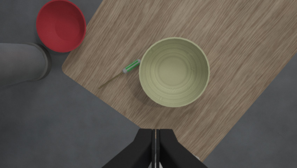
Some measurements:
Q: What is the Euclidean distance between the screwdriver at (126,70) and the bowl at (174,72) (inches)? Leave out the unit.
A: 4.3
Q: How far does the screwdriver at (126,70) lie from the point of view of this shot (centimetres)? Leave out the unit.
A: 45.2
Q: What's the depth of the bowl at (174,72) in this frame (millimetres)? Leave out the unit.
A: 453
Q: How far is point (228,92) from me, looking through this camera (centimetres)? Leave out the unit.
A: 45.5
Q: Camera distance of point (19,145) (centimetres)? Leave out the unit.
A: 51.5
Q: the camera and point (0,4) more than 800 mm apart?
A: No.
